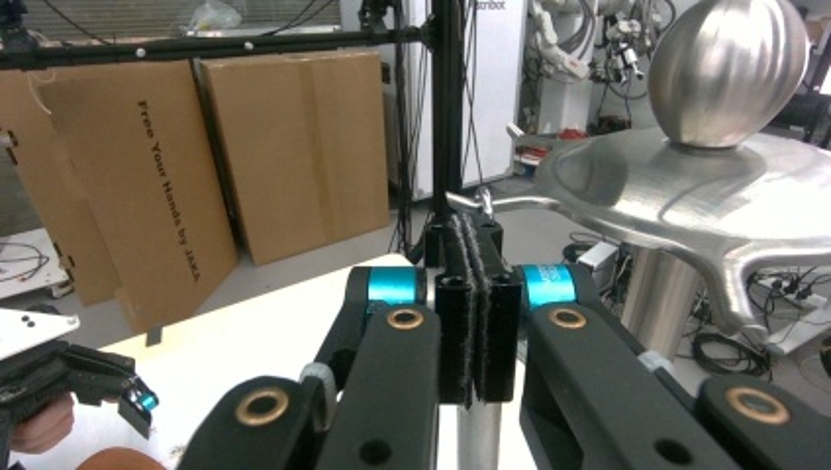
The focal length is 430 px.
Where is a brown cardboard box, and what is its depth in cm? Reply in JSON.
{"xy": [298, 112], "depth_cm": 181.8}
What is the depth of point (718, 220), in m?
0.097
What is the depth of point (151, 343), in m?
0.640
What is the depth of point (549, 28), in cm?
254.7
